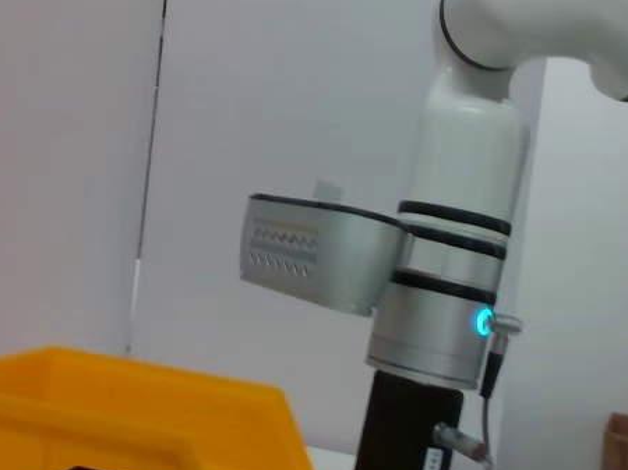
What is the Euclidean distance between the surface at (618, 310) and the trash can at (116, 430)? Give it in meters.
Best guess: 2.42 m.
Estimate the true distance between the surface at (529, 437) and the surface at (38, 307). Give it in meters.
Approximately 2.23 m.
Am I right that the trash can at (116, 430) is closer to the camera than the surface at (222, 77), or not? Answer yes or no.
yes
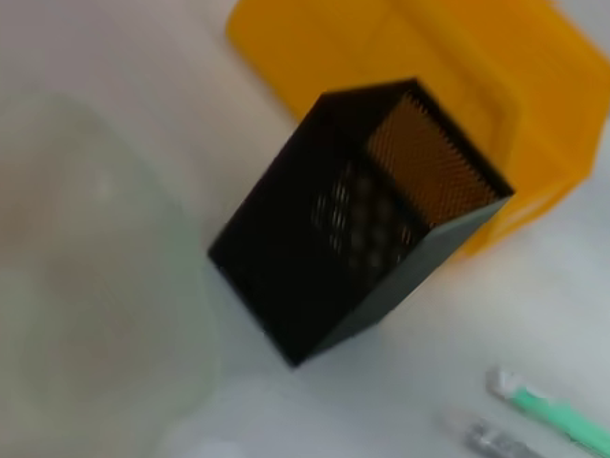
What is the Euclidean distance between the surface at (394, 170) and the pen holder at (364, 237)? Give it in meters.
Best guess: 0.08 m.
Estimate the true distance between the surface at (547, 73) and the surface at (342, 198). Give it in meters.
Approximately 0.24 m.
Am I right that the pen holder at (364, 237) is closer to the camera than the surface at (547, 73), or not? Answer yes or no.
yes
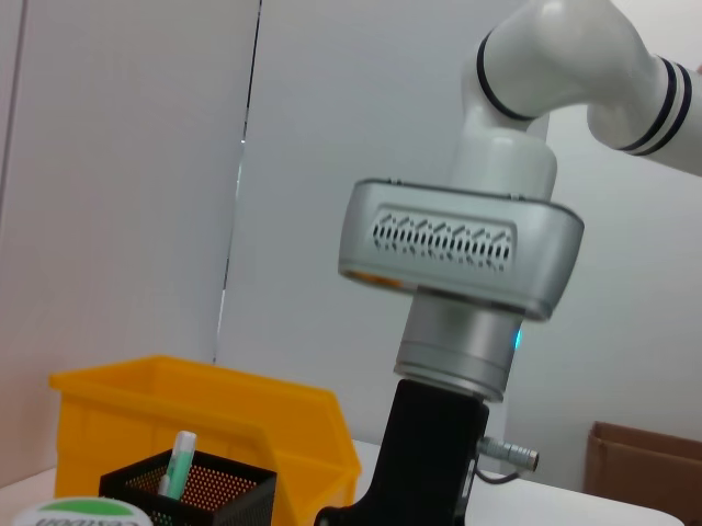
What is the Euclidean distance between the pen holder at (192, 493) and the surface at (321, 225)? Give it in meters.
Best guess: 0.52 m.
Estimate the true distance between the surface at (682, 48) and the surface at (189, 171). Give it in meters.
Approximately 2.29 m.
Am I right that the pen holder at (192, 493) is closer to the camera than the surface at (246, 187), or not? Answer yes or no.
yes
